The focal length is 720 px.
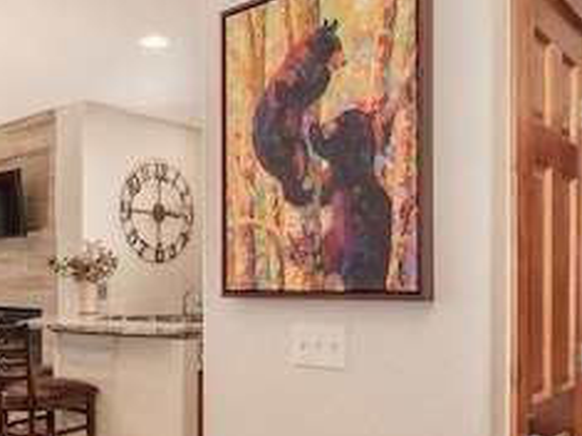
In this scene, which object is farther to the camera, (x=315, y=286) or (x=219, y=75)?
(x=219, y=75)

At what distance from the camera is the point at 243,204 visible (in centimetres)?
194

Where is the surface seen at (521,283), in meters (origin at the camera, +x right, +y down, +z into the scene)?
(0.51, 0.16, 1.65)

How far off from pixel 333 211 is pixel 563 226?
686mm

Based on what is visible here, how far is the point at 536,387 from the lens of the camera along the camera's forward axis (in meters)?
1.78

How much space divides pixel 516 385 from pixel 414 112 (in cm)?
64

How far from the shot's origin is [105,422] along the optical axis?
364 cm

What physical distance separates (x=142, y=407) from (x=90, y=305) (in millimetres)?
2047

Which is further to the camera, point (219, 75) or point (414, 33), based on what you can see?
point (219, 75)

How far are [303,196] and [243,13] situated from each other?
1.80ft

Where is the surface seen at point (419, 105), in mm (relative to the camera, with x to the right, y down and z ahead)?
(269, -230, 1632)

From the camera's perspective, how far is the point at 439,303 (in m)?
1.59

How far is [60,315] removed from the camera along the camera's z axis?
527 cm

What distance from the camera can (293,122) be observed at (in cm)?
184

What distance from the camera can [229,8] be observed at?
6.83 ft

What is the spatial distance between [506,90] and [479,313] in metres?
0.48

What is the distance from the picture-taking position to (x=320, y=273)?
1.75 metres

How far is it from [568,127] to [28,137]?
4.67 m

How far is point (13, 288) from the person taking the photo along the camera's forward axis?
225 inches
